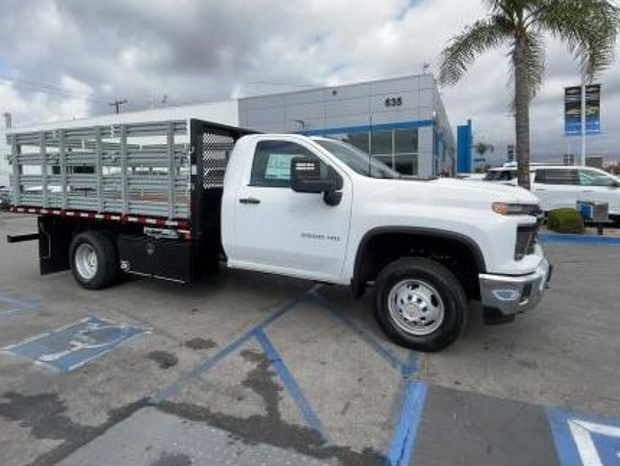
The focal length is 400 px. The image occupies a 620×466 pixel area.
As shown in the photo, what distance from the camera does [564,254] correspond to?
26.6 ft

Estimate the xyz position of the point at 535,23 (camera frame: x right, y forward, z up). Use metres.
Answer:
(5.80, 9.88, 5.37)

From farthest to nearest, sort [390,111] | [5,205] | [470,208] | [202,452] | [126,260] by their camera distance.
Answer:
1. [390,111]
2. [5,205]
3. [126,260]
4. [470,208]
5. [202,452]

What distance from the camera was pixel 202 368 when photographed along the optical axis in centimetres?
358

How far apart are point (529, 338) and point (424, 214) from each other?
1.82 metres

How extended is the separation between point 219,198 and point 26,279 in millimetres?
3832

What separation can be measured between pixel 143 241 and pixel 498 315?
167 inches

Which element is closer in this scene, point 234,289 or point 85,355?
point 85,355

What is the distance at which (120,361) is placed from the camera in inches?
146

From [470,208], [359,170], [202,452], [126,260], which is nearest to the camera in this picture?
[202,452]

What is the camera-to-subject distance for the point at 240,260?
4814mm

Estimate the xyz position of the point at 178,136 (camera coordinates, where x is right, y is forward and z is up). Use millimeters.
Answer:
(-1568, 4770, 1158)

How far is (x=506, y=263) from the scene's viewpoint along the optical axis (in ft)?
11.4

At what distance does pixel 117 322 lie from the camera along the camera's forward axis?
4.66 m

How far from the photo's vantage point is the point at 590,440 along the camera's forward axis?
8.41 feet

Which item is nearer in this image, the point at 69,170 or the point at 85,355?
the point at 85,355

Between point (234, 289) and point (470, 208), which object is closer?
point (470, 208)

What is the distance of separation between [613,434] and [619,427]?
12 centimetres

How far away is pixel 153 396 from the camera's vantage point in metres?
3.14

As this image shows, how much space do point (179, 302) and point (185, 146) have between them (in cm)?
204

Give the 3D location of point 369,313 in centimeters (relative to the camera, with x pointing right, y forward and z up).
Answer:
(72, 487, -95)

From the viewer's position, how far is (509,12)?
985cm

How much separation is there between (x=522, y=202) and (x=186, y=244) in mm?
3690
